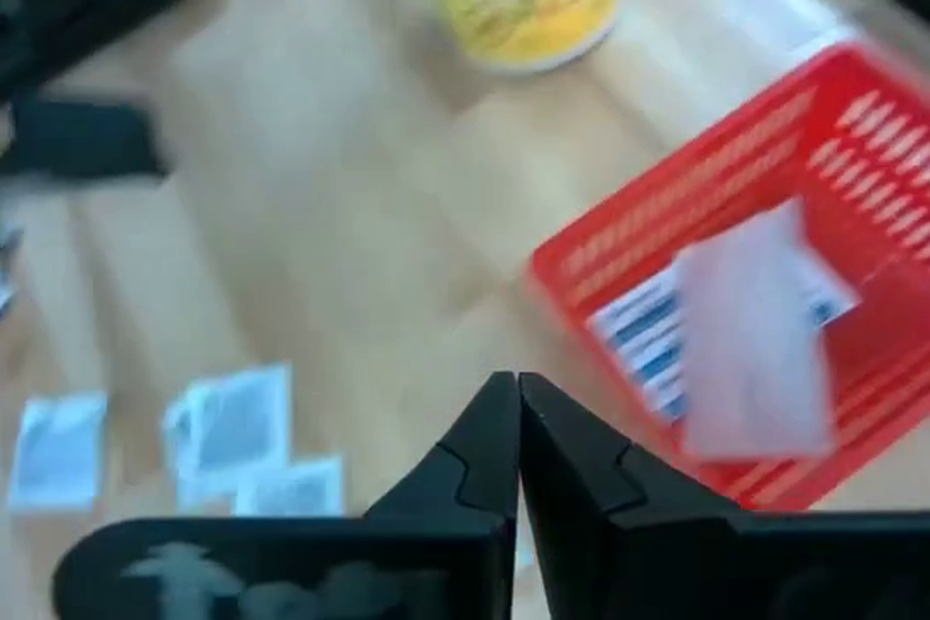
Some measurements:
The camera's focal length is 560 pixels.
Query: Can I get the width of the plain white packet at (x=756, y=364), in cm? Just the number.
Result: 5.0
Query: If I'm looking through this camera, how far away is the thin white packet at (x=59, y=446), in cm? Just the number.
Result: 26.8
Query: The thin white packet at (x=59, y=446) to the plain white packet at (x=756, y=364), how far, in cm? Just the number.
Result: 31.9
